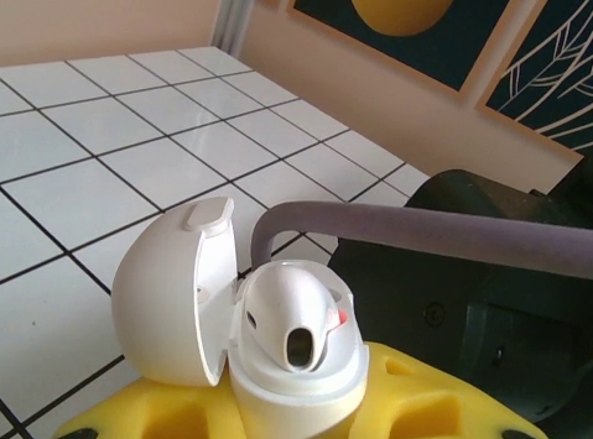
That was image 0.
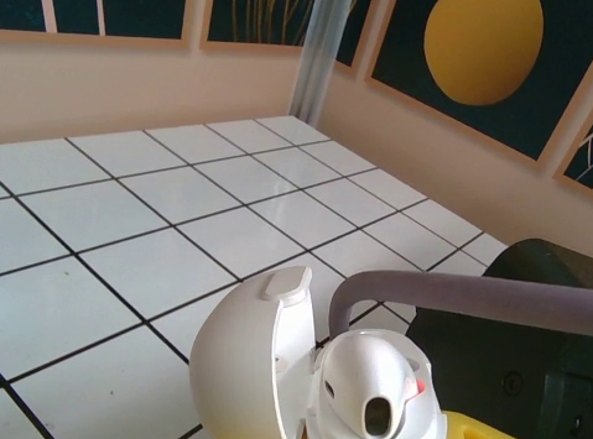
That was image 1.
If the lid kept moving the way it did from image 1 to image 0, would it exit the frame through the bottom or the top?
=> The top.
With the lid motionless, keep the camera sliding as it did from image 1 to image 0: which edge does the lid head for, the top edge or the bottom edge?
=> The top edge.
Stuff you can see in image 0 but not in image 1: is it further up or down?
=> Down.
